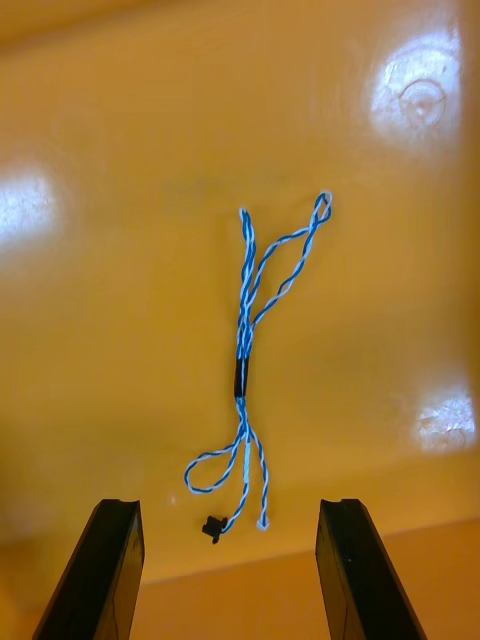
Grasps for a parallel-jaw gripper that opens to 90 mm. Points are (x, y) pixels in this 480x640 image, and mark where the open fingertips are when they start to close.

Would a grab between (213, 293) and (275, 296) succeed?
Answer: Yes

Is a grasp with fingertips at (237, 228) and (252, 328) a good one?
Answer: No

